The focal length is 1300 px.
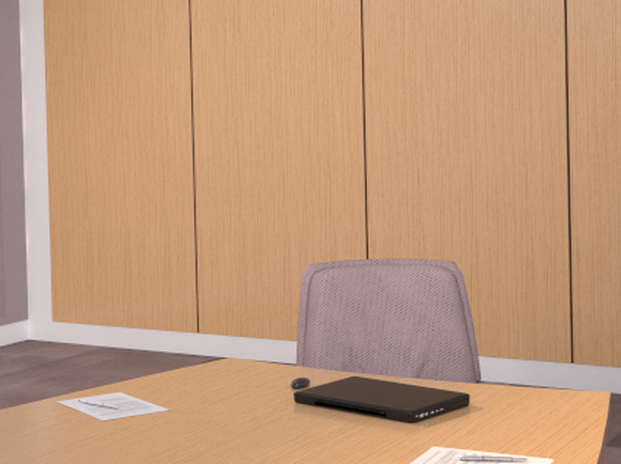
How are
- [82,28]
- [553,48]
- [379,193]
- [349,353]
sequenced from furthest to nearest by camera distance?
1. [82,28]
2. [379,193]
3. [553,48]
4. [349,353]

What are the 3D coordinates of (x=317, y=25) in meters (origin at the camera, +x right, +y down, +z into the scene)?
(0.04, -1.14, 7.11)

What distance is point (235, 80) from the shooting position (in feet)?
24.2

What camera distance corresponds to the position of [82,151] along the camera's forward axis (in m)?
7.89

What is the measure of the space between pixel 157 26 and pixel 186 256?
1369 millimetres

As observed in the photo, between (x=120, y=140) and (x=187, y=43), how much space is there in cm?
75

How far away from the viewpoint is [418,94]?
689 cm

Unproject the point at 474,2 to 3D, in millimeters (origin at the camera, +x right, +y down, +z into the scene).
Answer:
(832, -1180, 6709)

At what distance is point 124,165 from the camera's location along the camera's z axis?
7.76 m

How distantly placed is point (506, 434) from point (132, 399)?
2.83 ft

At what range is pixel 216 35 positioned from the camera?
740cm

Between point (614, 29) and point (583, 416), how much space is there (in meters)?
3.92

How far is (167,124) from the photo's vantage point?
7.60 metres

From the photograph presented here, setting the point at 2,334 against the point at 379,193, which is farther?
the point at 2,334

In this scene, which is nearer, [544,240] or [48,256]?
[544,240]

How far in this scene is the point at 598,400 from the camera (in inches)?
118

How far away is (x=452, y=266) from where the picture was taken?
3.99 meters

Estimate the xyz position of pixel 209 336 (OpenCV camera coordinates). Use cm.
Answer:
(-59, 61, 761)

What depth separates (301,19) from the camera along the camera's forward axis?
23.5ft

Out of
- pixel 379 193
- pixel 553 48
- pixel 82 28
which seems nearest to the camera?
pixel 553 48

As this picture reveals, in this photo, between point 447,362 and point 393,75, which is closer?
point 447,362

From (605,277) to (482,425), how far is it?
3.93 meters

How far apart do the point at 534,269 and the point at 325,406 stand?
3.92 metres
